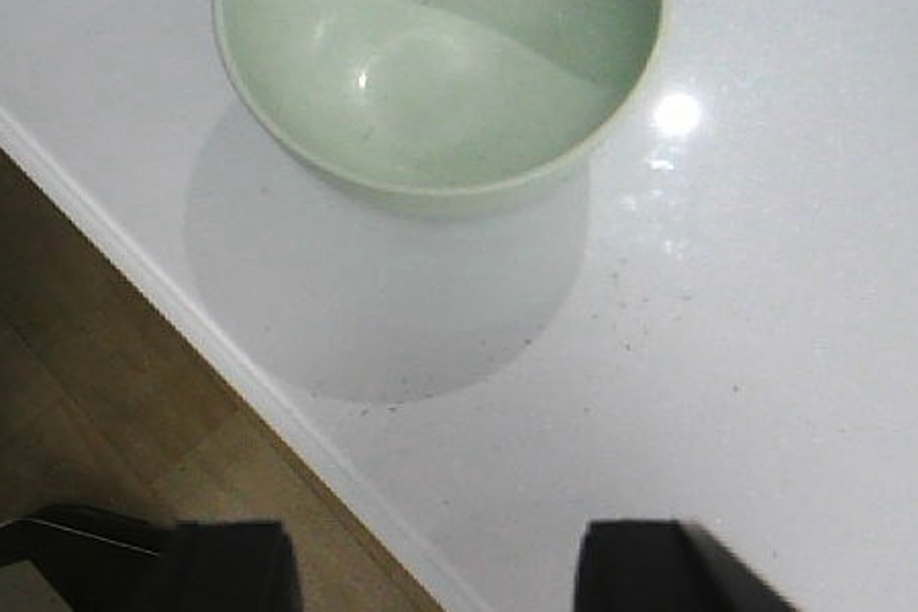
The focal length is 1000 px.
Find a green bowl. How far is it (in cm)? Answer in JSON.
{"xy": [435, 25], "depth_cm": 36.1}
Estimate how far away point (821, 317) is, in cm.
32.5
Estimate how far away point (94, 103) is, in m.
0.360
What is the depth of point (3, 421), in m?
1.292
